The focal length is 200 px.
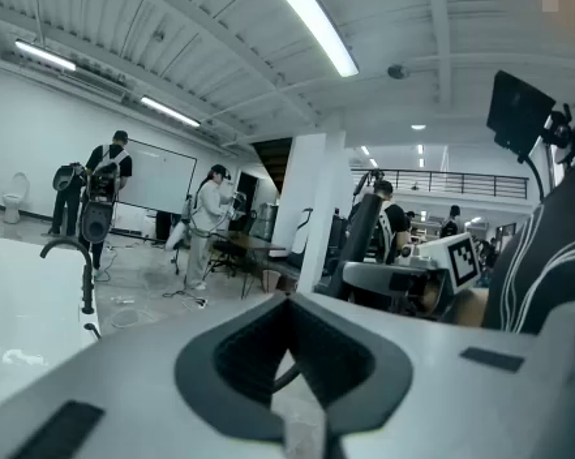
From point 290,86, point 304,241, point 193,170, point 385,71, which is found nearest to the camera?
point 385,71

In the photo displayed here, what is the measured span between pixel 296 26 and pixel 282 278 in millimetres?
3128

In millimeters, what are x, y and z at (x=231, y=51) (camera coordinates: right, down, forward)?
(-582, -1781, 1459)

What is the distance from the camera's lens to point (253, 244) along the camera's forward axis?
7.548 feet

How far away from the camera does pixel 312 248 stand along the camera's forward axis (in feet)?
8.903

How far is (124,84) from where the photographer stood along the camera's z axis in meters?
2.280

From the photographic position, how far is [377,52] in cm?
132.7

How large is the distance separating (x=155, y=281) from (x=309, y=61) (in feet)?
10.255

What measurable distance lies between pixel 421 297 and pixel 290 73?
262.6cm

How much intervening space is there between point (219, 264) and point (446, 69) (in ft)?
12.900

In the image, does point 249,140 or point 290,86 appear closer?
point 290,86

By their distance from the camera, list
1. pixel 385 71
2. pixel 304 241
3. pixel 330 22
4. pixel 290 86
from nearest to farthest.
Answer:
pixel 330 22 < pixel 385 71 < pixel 290 86 < pixel 304 241

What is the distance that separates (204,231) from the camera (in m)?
2.121

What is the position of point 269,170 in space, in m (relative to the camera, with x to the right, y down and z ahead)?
(-0.455, -1.458, 4.670)

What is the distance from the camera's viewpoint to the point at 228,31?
4.355 ft

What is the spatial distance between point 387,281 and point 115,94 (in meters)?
4.422

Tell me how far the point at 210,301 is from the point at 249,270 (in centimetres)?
134.3

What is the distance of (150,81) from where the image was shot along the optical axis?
6.857ft

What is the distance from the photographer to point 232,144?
4.084 meters

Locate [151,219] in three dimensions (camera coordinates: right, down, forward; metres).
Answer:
(-2.839, -0.128, 3.665)

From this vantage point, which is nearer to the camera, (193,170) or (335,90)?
(335,90)

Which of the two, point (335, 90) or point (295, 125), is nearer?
point (335, 90)

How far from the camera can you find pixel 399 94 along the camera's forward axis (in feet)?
6.102
